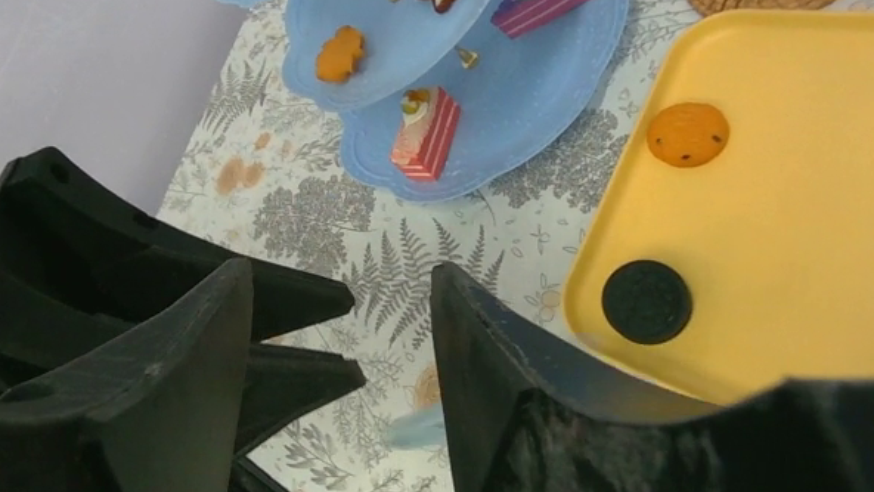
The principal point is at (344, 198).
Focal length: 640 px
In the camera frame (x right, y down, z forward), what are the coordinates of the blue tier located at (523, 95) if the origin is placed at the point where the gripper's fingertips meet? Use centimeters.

(13.2, -9.4, 32.0)

